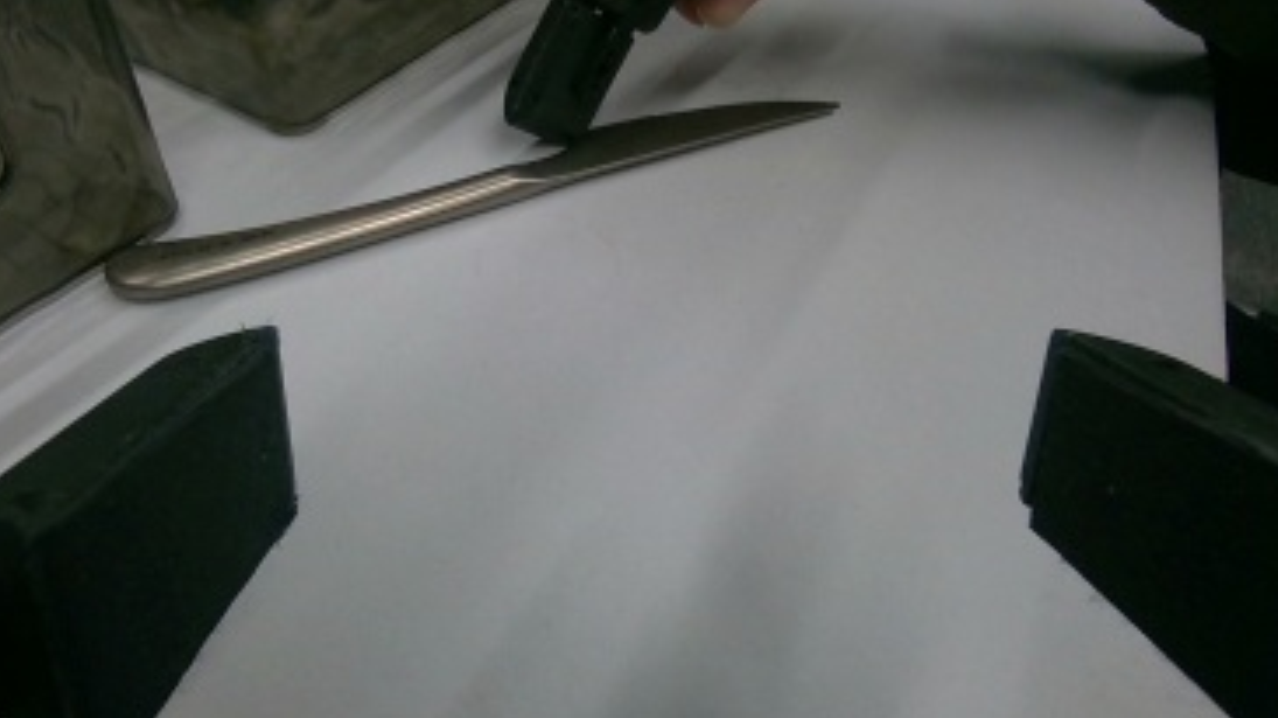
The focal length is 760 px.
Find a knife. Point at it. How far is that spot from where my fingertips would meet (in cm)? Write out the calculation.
Where the fingertips would meet: at (653, 355), depth ≈ 11.4 cm
Knife: at (460, 201), depth ≈ 21.5 cm
Ahead = object depth - fingertip depth = 21.5 - 11.4 = 10.1 cm
Right of the fingertips ≈ -4.6 cm
Down from the fingertips ≈ -3.7 cm
Distance = √(ahead² + right² + down²) = √(10.1² + (-4.6)² + (-3.7)²) = 11.7 cm
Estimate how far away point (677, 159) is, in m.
0.25
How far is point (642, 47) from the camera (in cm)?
29.2
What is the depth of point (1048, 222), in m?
0.24
